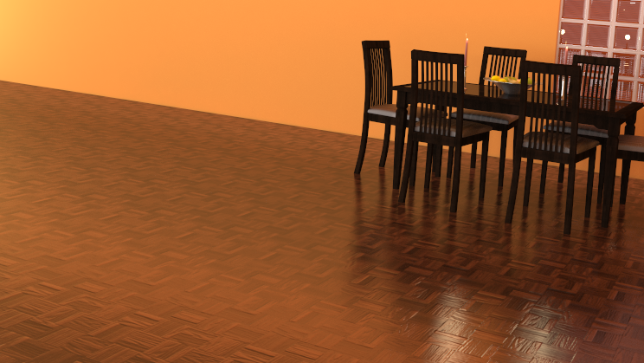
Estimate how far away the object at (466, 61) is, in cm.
432.2
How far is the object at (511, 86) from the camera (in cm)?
429.5
